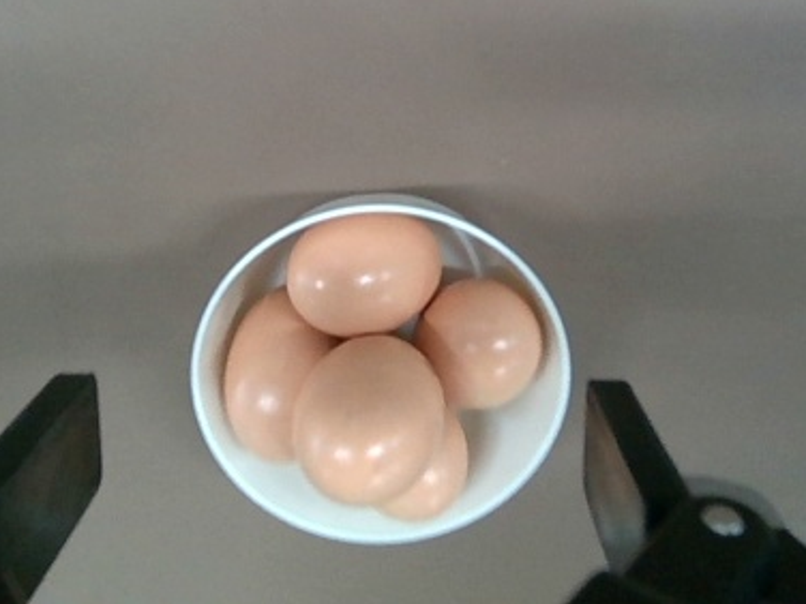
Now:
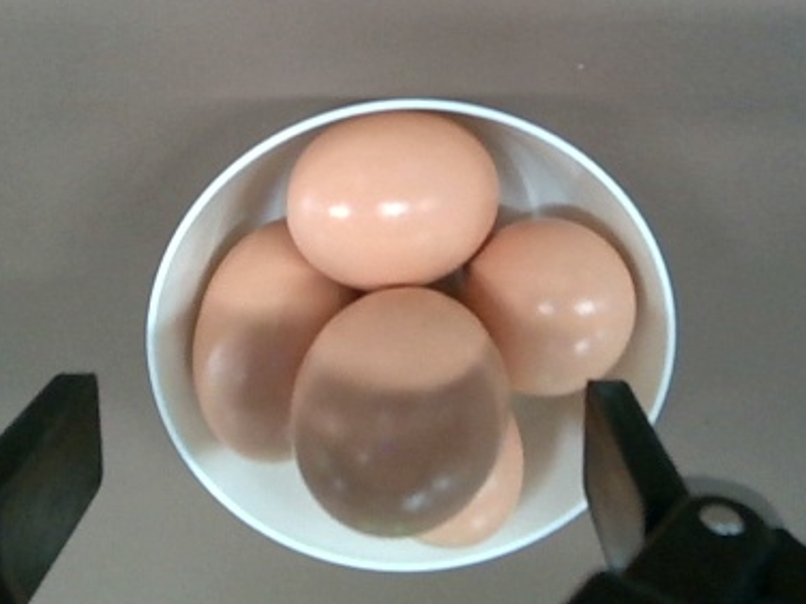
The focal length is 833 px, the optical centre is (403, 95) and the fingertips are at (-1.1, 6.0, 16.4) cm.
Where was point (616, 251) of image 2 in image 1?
[527, 304]
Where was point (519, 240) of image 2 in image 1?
[456, 298]
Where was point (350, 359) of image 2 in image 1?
[333, 388]
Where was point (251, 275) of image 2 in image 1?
[264, 328]
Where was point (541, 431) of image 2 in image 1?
[479, 435]
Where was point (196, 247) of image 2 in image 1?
[224, 309]
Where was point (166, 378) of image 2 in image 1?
[206, 403]
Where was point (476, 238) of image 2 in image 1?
[425, 297]
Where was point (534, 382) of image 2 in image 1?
[469, 399]
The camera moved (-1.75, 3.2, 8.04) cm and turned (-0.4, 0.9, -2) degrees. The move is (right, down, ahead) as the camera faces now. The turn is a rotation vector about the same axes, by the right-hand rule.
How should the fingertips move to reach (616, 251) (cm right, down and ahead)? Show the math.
In image 1: (527, 304)
Lens distortion: small
With the camera's turn undone = (527, 304) rotated by (0.4, -0.9, 2) degrees = (506, 301)
Disparity in x = 506 − 616 = -110 px
Pixels from centre = 506 − 403 = 103 px
Depth = (focal length × move right − pixels from centre × move ahead) / disparity = (833 × (-1.75) − 103 × 8.04) / (-110) = (-1457.75 − 828.12) / (-110) = -2285.87 / (-110) = 20.8 cm
Right of the camera = (x − centre x) × depth / focal length = (616 − 403) × 20.8 / 833 = 5.3 cm
Down from the camera = (y − centre y) × depth / focal length = (251 − 95) × 20.8 / 833 = 3.9 cm
Offset = (right, down, depth) − fingertips = (5.3, 3.9, 20.8) − (-1.1, 6.0, 16.4) = (6.4, -2.1, 4.4) cm
Between the fingers? no
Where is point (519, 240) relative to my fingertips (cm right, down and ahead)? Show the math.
In image 1: (456, 298)
Lens distortion: small
With the camera's turn undone = (456, 298) rotated by (0.4, -0.9, 2) degrees = (436, 293)
Disparity in x = 436 − 519 = -83 px
Pixels from centre = 436 − 403 = 33 px
Depth = (focal length × move right − pixels from centre × move ahead) / disparity = (833 × (-1.75) − 33 × 8.04) / (-83) = (-1457.75 − 265.32) / (-83) = -1723.07 / (-83) = 20.8 cm
Right of the camera = (x − centre x) × depth / focal length = (519 − 403) × 20.8 / 833 = 2.9 cm
Down from the camera = (y − centre y) × depth / focal length = (240 − 95) × 20.8 / 833 = 3.6 cm
Offset = (right, down, depth) − fingertips = (2.9, 3.6, 20.8) − (-1.1, 6.0, 16.4) = (4.0, -2.4, 4.4) cm
Between the fingers? no
